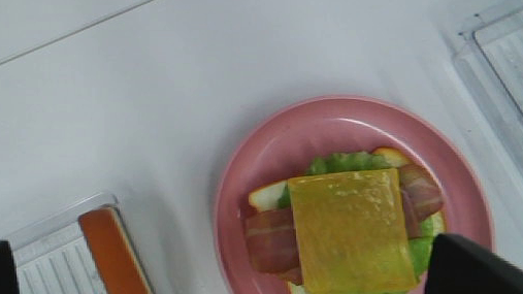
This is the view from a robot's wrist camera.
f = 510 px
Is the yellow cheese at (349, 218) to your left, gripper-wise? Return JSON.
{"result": false}
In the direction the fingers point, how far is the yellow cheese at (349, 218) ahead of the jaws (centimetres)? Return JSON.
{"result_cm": 22.8}
